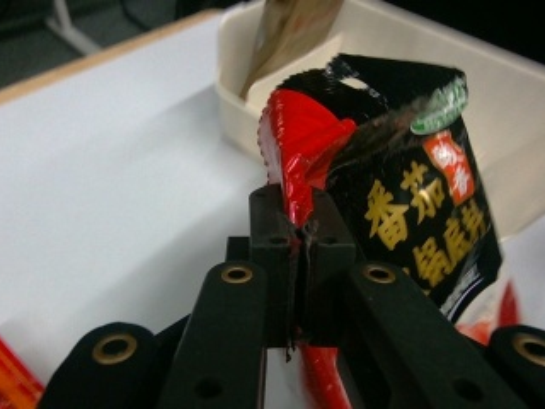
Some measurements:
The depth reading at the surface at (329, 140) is 104 mm.
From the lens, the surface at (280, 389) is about 196 mm away.
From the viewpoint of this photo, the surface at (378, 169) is 133 mm away.
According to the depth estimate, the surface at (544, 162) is 252 mm from the camera.
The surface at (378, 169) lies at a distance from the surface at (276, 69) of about 168 mm.
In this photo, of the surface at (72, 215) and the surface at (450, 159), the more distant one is the surface at (72, 215).
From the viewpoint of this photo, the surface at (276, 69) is 272 mm away.
